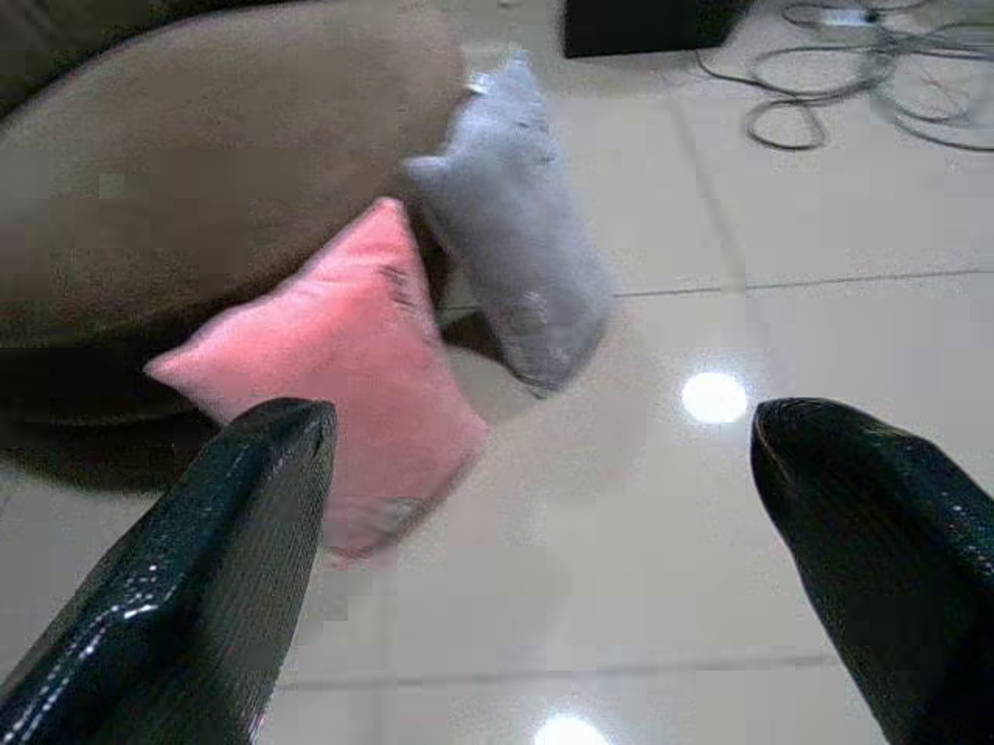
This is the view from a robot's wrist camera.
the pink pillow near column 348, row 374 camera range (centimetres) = 62.7
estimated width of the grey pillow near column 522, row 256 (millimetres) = 185
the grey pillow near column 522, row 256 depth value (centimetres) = 80.8
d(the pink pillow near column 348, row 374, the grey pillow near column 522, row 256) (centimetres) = 29.6
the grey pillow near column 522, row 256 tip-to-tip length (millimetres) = 404
